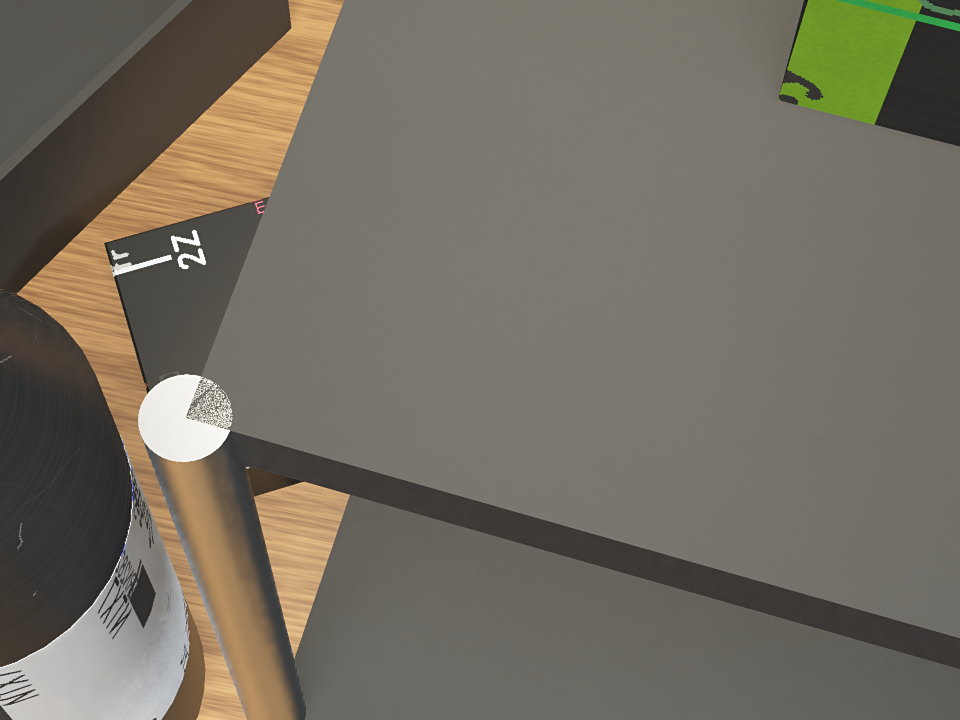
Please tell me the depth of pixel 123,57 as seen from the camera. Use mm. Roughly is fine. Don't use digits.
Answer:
Five hundred eighty-three millimetres.
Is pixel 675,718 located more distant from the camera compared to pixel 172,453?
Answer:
Yes.
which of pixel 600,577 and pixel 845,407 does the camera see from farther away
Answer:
Pixel 600,577.
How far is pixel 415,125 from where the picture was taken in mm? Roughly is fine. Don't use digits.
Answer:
Two hundred sixty-nine millimetres.
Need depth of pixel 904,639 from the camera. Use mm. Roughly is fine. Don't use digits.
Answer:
Two hundred forty-nine millimetres.
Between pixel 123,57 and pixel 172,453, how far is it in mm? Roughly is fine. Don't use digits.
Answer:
Three hundred fifty-four millimetres.
